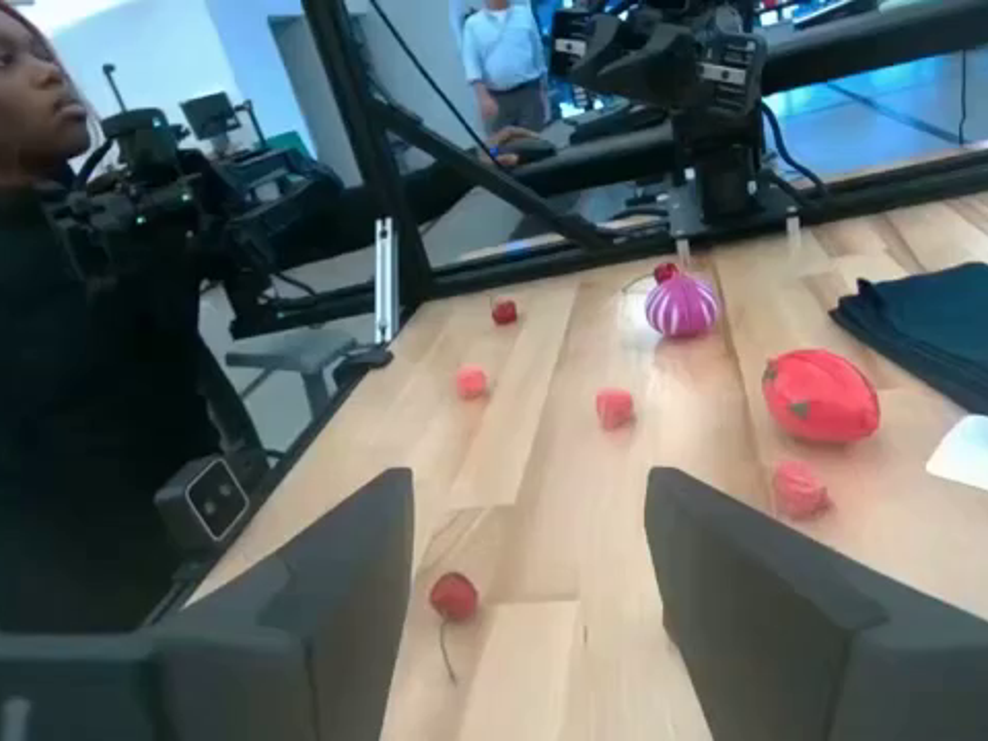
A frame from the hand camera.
Going straight to the white tag near 982,455 from the red toy fruit near 822,400, does the wrist move toward the image's right or left side?
Answer: Right
Suppose the robot spins its wrist half a turn around the camera's viewing axis. Would the white tag near 982,455 then appear right or left of the red toy fruit near 822,400?
Answer: Left
